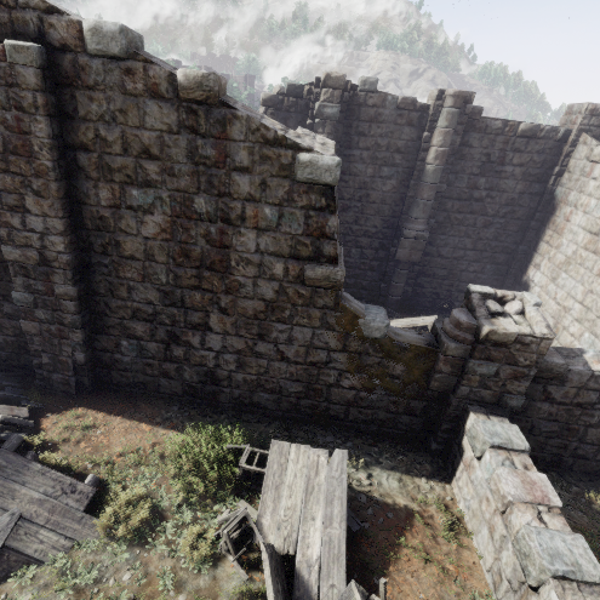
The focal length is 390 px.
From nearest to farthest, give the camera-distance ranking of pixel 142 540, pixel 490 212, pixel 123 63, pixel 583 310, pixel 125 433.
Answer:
pixel 142 540 → pixel 123 63 → pixel 125 433 → pixel 583 310 → pixel 490 212

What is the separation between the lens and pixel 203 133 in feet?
21.9

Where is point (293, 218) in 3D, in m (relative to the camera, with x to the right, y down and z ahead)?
(-0.12, -1.45, 7.17)

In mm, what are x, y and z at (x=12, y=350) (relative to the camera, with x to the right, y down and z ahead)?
(-6863, 1231, 8941)

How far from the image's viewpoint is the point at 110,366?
8878mm

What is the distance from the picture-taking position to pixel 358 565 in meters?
6.06

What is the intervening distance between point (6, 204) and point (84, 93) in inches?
96.8

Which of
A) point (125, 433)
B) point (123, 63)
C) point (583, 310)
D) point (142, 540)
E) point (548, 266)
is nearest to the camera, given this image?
point (142, 540)

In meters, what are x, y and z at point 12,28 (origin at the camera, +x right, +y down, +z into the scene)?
(-4.48, -4.20, 6.22)

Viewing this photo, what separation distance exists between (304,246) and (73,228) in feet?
14.6

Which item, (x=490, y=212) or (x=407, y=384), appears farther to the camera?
(x=490, y=212)

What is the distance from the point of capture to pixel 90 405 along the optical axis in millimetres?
8497

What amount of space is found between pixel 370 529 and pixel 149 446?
15.1 feet

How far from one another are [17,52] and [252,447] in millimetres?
7831

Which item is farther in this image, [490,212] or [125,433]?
[490,212]

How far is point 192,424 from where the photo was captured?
27.9ft

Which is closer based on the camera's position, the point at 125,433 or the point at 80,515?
the point at 80,515

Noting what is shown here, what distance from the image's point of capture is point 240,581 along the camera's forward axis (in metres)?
5.52

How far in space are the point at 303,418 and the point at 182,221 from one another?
5.21 meters

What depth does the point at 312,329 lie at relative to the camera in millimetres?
8084

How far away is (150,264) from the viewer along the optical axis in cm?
773

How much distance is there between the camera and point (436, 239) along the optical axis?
54.4 feet

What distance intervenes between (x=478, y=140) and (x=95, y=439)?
1562 centimetres
